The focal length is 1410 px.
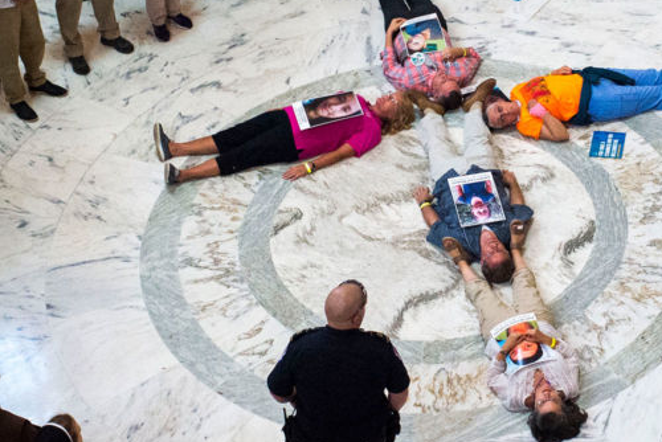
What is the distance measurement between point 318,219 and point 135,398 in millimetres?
1557

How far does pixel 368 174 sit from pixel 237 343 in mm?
1446

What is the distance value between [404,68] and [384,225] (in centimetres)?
128

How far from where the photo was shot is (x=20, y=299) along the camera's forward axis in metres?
7.78

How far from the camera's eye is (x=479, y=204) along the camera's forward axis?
7681mm

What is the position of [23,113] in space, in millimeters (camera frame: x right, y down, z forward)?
(-1951, -688, 9038)

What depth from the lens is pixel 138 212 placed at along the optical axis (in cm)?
828

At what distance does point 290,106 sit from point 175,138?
89 centimetres

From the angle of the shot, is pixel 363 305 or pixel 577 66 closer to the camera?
pixel 363 305

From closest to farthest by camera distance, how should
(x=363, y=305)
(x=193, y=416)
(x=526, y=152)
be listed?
(x=363, y=305)
(x=193, y=416)
(x=526, y=152)

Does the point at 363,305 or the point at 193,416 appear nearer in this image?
the point at 363,305

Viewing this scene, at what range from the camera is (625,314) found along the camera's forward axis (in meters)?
7.24

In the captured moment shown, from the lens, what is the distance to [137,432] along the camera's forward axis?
6.96 m

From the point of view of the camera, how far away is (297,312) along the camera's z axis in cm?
752

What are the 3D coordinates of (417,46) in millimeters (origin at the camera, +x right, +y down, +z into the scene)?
(547, -1098, 8834)

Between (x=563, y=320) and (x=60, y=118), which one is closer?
(x=563, y=320)

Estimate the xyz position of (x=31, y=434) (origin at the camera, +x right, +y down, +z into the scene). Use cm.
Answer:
(-114, 82, 549)

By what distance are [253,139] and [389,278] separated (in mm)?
1337

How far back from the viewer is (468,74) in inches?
340

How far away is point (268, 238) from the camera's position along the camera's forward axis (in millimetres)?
7970

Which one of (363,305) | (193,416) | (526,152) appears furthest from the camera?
(526,152)

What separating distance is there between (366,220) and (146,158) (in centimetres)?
153

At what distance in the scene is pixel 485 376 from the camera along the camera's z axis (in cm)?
701
